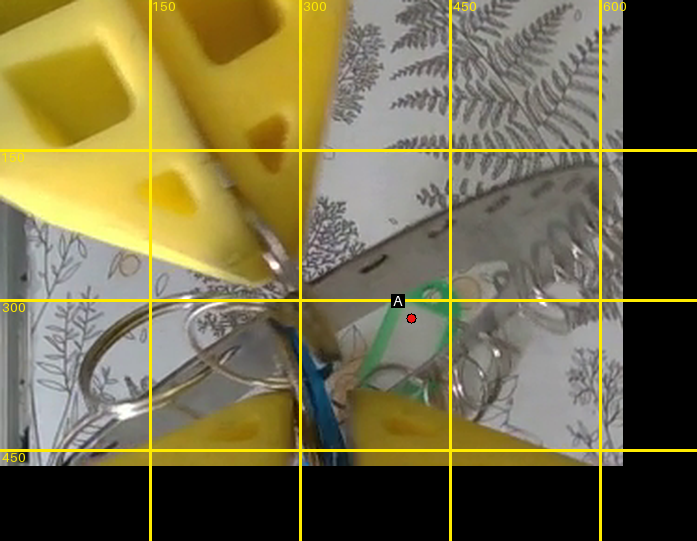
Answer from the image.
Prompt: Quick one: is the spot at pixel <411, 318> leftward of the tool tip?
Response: no

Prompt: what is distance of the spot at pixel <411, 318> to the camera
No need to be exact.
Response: about 0.23 m

